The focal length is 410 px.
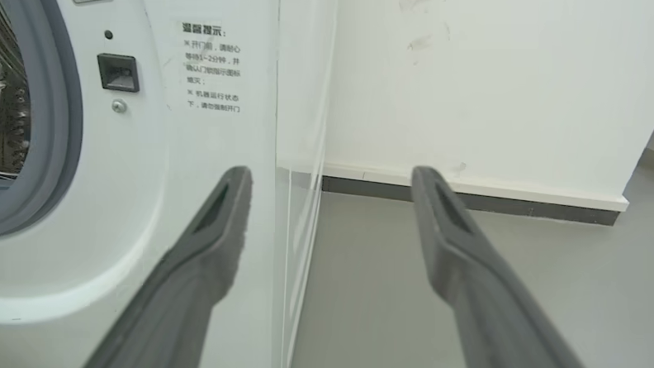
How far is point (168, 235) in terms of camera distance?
283mm

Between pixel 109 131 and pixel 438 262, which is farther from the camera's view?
pixel 109 131

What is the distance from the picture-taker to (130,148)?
272 mm

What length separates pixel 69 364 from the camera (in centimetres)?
39.7

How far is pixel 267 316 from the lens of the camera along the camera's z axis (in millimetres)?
325

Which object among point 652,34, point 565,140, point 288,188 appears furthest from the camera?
point 565,140

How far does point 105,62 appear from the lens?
23.8 cm

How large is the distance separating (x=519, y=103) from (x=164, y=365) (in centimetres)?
88.2

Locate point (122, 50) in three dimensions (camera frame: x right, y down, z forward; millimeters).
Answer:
(-120, -79, 234)

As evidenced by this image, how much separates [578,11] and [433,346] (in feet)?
2.10

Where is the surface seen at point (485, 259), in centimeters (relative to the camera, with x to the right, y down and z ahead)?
(3.2, 1.5, 8.3)

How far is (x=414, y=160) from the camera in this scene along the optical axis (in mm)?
916

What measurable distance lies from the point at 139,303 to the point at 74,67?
23.2 centimetres

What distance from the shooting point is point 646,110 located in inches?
31.49

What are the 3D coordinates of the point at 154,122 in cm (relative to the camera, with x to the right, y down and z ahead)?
(-10.9, -3.9, 25.6)

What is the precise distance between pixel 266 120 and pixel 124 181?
0.425ft

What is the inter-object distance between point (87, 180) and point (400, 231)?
68.7 cm

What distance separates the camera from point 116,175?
288mm

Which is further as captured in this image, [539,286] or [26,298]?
[539,286]

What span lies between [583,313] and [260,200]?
28.36 inches

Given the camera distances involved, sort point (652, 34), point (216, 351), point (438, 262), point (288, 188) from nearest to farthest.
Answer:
point (438, 262), point (288, 188), point (216, 351), point (652, 34)

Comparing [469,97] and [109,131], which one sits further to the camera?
[469,97]

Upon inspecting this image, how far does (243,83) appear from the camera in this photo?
0.22 m
